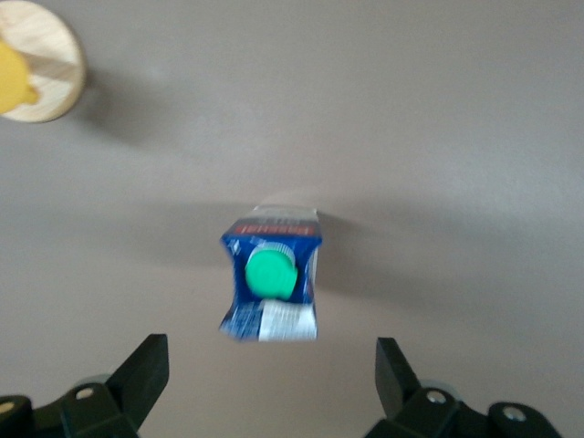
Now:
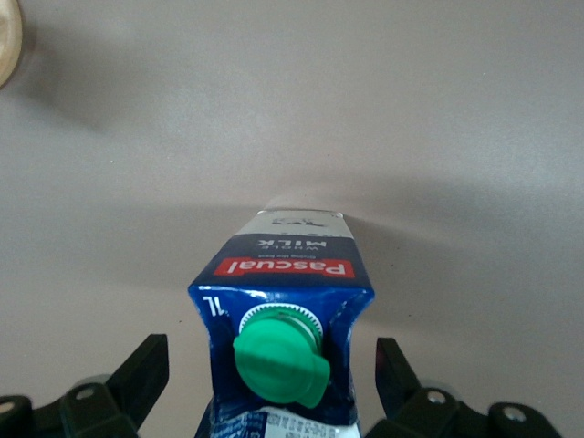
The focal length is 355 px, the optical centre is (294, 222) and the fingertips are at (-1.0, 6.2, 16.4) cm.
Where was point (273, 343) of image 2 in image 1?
[267, 264]
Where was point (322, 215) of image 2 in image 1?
[300, 210]
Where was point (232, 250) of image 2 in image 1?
[242, 222]
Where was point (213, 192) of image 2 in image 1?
[220, 193]
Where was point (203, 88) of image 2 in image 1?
[216, 117]
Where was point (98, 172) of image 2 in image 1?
[134, 176]
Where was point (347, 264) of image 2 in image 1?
[310, 228]
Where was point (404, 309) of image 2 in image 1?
[362, 282]
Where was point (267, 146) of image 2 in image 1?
[262, 160]
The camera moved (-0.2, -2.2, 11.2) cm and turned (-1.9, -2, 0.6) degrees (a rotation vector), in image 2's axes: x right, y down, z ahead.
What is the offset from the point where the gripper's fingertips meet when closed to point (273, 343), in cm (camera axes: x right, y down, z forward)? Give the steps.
Same point in image 1: (267, 264)
Lens distortion: small
Without the rotation = (267, 264) rotated by (1.9, 2, -0.6) degrees = (280, 252)
Parallax in y = 252 - 343 = -91 px
Pixels from centre = 252 - 222 = 30 px
Depth = (focal length × move down - pixels from centre × move ahead) / parallax = (355 × (-2.2) - 30 × 11.2) / (-91) = (-781 - 336) / (-91) = -1117 / (-91) = 12.3 cm
Right of the camera = (x - centre x) × depth / focal length = (273 - 294) × 12.3 / 355 = -0.7 cm
Down from the camera = (y - centre y) × depth / focal length = (343 - 222) × 12.3 / 355 = 4.2 cm
From the fingertips = (right, down, depth) - fingertips = (-0.7, 4.2, 12.3) - (-1.0, 6.2, 16.4) = (0.3, -2.0, -4.1) cm
Between the fingers? no
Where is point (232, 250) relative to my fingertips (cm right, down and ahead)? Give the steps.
Same point in image 1: (242, 222)
Lens distortion: small
Without the rotation = (242, 222) rotated by (1.9, 2, -0.6) degrees = (255, 211)
Parallax in y = 211 - 250 = -39 px
Pixels from centre = 211 - 222 = -11 px
Depth = (focal length × move down - pixels from centre × move ahead) / parallax = (355 × (-2.2) - (-11) × 11.2) / (-39) = (-781 - (-123.2)) / (-39) = -657.8 / (-39) = 16.9 cm
Right of the camera = (x - centre x) × depth / focal length = (232 - 294) × 16.9 / 355 = -3.0 cm
Down from the camera = (y - centre y) × depth / focal length = (250 - 222) × 16.9 / 355 = 1.3 cm
From the fingertips = (right, down, depth) - fingertips = (-3.0, 1.3, 16.9) - (-1.0, 6.2, 16.4) = (-2.0, -4.9, 0.5) cm
Between the fingers? no
